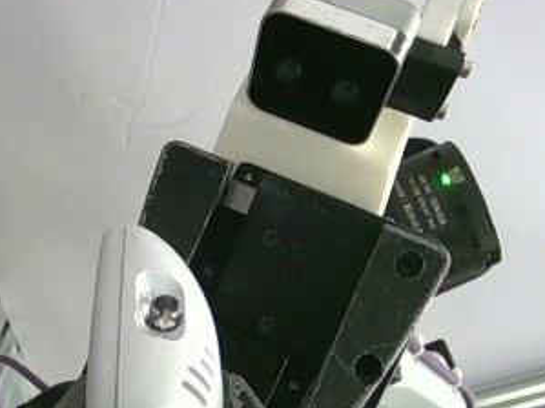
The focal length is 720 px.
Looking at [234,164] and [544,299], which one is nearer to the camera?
[234,164]

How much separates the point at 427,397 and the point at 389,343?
0.361 m

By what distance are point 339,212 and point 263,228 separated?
0.92 inches

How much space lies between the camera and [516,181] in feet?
2.611

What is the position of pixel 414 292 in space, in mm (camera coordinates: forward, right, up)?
(210, 40, -26)

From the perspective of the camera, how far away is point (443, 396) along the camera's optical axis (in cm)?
56.2

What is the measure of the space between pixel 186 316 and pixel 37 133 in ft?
2.097

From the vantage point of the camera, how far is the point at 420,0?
734 mm

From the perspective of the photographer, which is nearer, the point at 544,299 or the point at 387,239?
the point at 387,239

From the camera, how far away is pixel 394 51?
0.683ft

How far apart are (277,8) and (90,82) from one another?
1.703 feet

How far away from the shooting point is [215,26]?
0.707m

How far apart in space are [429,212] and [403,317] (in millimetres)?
93

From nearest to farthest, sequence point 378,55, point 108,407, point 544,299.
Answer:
point 108,407 → point 378,55 → point 544,299

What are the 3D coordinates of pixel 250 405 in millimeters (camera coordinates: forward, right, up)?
(125, -4, -36)

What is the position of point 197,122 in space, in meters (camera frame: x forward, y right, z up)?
(0.728, -0.076, 0.080)

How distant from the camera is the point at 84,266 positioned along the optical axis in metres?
0.743

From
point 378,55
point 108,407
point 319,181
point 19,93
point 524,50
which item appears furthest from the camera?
point 524,50

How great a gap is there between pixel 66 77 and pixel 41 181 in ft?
0.348

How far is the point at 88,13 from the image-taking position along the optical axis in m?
0.679

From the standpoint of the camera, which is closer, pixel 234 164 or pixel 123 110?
pixel 234 164

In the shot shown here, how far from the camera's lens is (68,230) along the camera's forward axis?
72.8cm

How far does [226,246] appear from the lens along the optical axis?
0.734 feet
